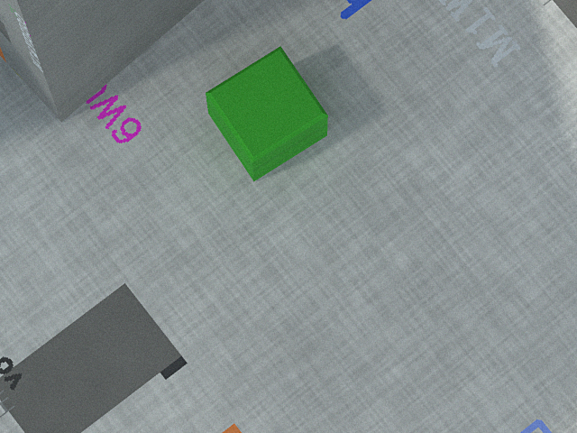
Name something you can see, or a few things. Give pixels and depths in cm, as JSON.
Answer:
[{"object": "block", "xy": [267, 114], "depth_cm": 83.6}]

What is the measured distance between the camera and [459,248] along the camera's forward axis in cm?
85.4

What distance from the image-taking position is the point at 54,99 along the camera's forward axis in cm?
83.8

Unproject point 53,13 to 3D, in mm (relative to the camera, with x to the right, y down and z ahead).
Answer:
(-79, -68, 766)

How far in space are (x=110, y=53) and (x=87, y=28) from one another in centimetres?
4.2

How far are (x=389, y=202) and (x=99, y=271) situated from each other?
111mm

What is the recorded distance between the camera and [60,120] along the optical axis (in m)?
0.863

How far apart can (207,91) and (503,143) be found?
115 millimetres

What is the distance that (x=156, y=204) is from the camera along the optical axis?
33.81 inches

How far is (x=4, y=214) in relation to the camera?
2.816 feet

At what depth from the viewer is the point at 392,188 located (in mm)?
860

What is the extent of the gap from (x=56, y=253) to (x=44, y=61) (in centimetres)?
8.8

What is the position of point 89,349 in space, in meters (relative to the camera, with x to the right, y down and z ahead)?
(-0.074, 0.049, 0.846)

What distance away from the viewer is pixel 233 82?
83.9cm

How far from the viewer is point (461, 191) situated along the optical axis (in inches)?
33.83

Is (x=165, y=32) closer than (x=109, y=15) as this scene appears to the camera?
No
